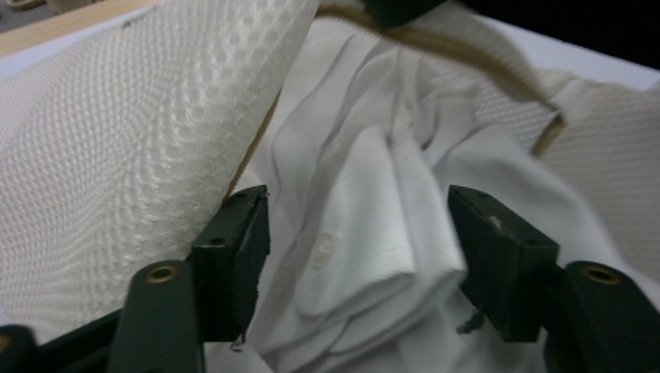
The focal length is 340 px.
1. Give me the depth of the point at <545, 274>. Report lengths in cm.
Roughly 6.8 centimeters from the viewpoint.
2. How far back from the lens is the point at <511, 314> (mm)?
Roughly 66 millimeters from the viewpoint.
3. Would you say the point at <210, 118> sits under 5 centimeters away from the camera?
No.
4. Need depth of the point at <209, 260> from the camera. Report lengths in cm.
It's roughly 7.0 centimeters from the lens.
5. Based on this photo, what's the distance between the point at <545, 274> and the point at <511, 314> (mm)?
approx 11 millimeters
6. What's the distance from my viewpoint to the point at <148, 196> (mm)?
I'd estimate 75 millimeters.
